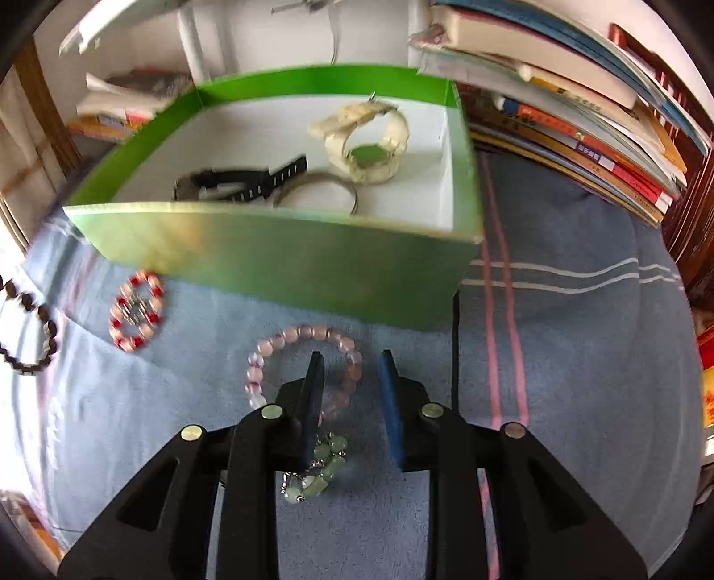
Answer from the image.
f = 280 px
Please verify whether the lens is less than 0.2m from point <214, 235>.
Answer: Yes
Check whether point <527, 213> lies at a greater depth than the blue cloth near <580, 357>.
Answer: Yes
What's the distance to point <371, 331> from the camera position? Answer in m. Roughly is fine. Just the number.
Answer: 0.14
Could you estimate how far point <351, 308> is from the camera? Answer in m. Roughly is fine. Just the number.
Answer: 0.13
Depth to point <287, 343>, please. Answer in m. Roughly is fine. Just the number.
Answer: 0.14
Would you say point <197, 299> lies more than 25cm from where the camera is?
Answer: No
